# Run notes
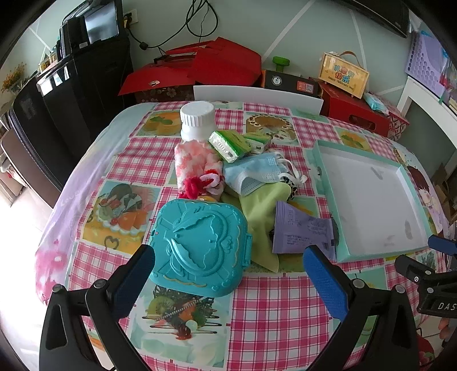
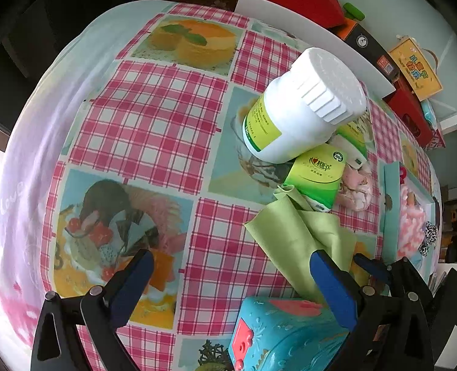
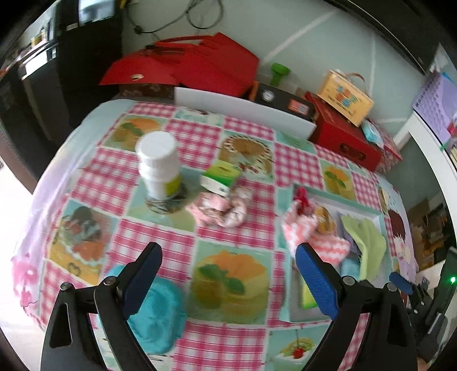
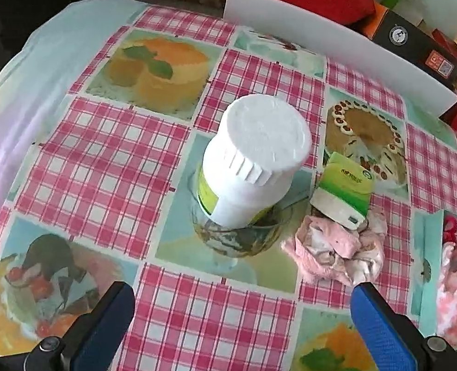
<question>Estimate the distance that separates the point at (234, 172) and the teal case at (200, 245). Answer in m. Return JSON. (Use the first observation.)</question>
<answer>{"value_m": 0.119}</answer>
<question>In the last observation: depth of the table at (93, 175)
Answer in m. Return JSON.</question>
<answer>{"value_m": 0.214}</answer>
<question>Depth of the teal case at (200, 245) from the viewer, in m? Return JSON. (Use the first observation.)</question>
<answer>{"value_m": 0.126}</answer>
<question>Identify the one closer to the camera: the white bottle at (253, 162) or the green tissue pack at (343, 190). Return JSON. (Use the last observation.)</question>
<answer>{"value": "white bottle"}</answer>
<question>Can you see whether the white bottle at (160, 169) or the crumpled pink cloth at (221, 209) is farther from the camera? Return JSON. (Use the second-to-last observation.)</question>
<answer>{"value": "crumpled pink cloth"}</answer>
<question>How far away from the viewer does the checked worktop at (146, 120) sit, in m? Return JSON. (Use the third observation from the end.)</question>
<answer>{"value_m": 0.143}</answer>
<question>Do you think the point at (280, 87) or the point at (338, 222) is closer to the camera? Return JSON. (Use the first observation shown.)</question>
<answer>{"value": "point at (338, 222)"}</answer>
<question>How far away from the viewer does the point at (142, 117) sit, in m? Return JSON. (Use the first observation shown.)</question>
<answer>{"value_m": 0.389}</answer>
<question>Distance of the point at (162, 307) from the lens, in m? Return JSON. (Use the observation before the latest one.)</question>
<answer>{"value_m": 0.122}</answer>
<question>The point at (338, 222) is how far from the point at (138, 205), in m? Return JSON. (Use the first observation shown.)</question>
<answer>{"value_m": 0.286}</answer>
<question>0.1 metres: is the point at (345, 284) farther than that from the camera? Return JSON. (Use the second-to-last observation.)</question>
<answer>{"value": false}</answer>
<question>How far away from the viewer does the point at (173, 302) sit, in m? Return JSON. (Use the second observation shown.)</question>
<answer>{"value_m": 0.123}</answer>
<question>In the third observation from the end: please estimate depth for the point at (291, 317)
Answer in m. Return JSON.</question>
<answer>{"value_m": 0.090}</answer>
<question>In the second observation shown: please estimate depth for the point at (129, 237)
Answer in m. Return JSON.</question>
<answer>{"value_m": 0.123}</answer>
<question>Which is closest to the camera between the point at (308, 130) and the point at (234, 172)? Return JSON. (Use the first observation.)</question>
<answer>{"value": "point at (234, 172)"}</answer>
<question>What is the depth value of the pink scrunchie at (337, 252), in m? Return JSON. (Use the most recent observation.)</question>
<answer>{"value_m": 0.208}</answer>
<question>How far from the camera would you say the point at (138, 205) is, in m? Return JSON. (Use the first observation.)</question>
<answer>{"value_m": 0.242}</answer>
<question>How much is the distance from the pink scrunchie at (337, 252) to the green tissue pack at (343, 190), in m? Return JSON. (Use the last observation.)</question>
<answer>{"value_m": 0.050}</answer>
